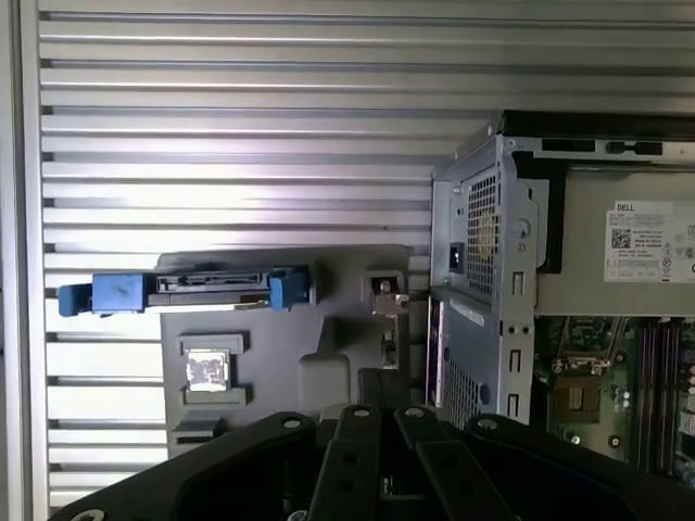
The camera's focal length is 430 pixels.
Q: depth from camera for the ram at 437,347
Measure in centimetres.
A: 33.1 cm
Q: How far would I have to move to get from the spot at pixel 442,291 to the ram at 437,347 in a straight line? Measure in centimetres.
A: 4.4 cm
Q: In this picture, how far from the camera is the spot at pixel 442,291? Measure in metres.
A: 0.334 m
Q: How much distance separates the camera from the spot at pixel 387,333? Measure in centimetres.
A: 33.3 cm
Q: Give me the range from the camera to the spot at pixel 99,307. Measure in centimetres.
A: 21.7 cm
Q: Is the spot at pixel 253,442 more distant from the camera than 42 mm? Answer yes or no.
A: yes
